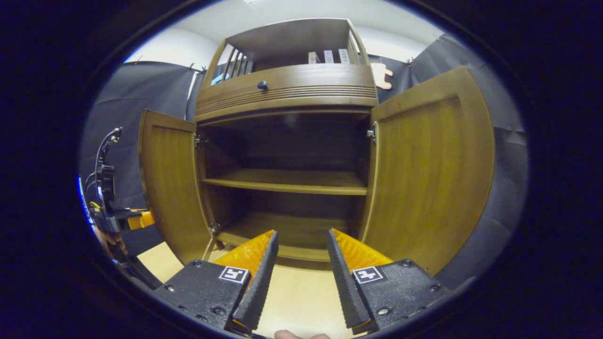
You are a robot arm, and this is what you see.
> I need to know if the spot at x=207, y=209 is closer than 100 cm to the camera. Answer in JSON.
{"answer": true}
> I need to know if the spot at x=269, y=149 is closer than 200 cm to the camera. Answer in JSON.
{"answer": true}
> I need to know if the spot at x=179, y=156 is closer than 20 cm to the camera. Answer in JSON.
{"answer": false}
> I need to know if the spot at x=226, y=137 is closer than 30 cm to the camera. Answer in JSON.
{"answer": false}
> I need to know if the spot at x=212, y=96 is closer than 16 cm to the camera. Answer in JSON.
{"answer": false}
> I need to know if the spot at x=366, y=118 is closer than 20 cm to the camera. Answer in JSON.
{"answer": false}
